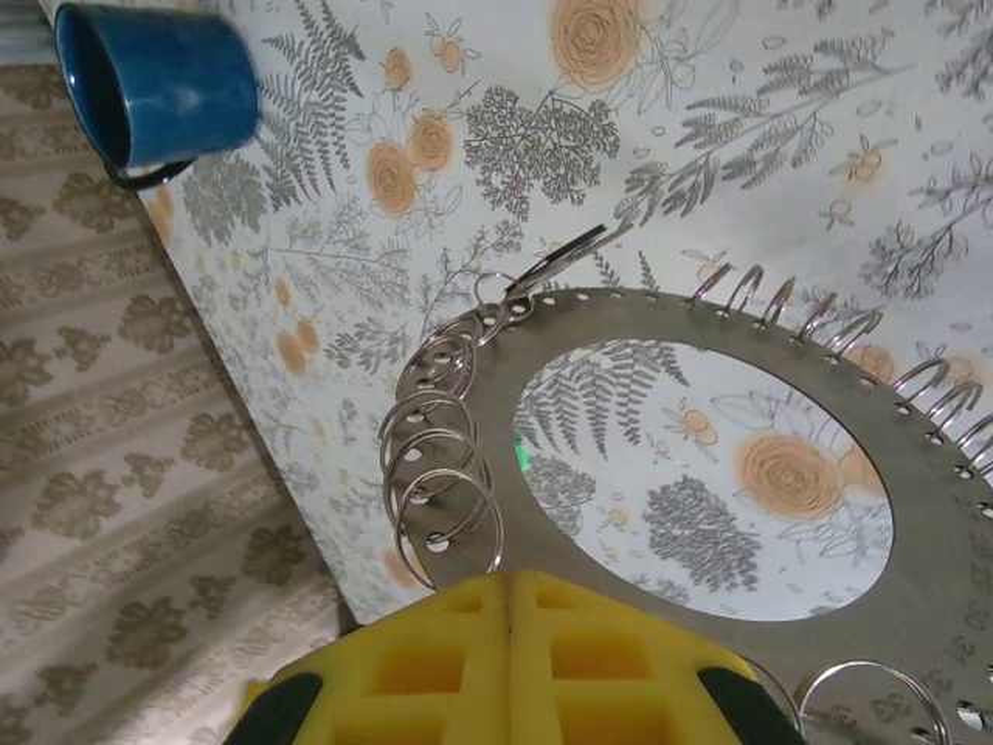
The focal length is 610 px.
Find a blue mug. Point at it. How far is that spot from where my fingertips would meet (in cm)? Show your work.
Where the fingertips would meet: pixel (508, 602), depth ~ 9.3 cm
Blue mug: pixel (157, 78), depth ~ 33.8 cm
Ahead = object depth - fingertip depth = 33.8 - 9.3 = 24.5 cm
Right of the fingertips ~ -19.5 cm
Down from the fingertips ~ -20.1 cm
Total distance = sqrt(ahead**2 + right**2 + down**2) = sqrt(24.5**2 + (-19.5)**2 + (-20.1)**2) = 37.2 cm
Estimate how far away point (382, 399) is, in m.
0.433
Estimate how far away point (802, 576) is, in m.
0.260
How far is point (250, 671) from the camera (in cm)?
62.4
